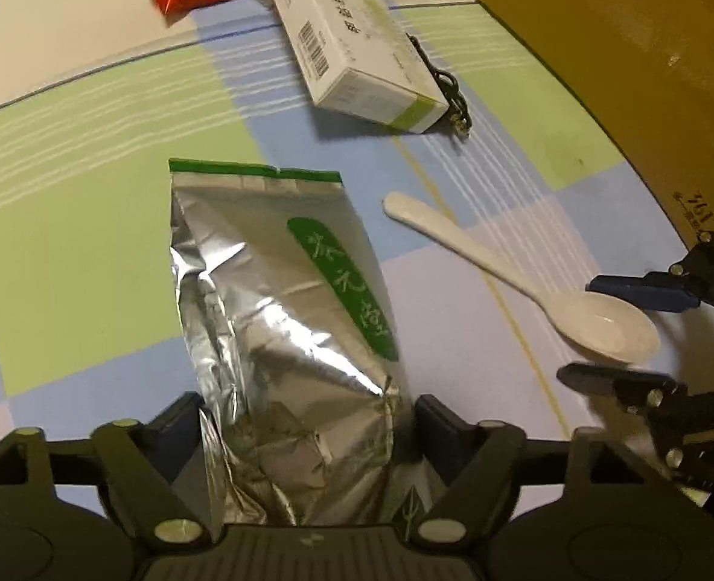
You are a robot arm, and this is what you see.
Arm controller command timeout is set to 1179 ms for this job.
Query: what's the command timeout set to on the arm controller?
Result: 1179 ms
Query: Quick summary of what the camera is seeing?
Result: A robot gripper is around a shiny silver packet on a checked tablecloth, with a white spoon, a small box and a second gripper nearby.
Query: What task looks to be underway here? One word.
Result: Grasping
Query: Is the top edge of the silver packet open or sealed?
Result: It looks sealed.
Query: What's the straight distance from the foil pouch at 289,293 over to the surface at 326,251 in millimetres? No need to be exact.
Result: around 24 mm
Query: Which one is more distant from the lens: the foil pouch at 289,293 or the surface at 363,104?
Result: the surface at 363,104
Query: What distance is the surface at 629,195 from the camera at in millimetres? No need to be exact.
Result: around 258 mm
